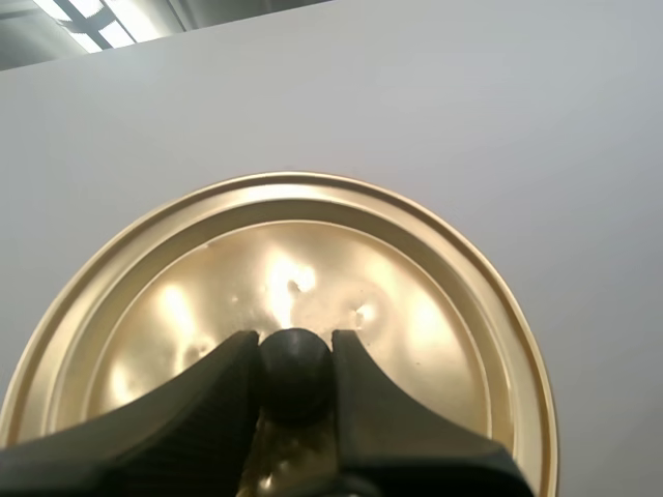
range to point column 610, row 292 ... 316 millimeters.
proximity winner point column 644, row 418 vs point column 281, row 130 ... Point column 644, row 418.
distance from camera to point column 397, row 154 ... 368 millimeters.
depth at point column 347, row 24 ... 434 millimeters.
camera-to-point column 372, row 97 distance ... 396 millimeters.
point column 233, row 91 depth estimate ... 415 millimeters.
